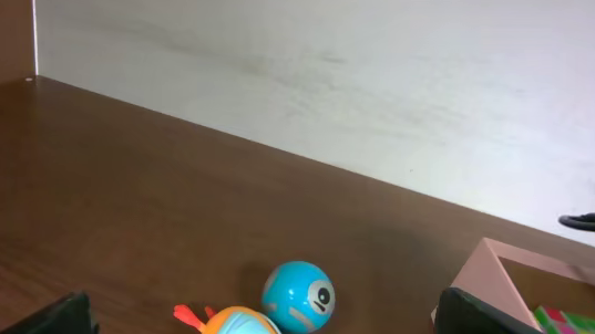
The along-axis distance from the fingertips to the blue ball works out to one hundred thirty-seven millimetres.
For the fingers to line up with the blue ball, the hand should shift twenty-two millimetres right.
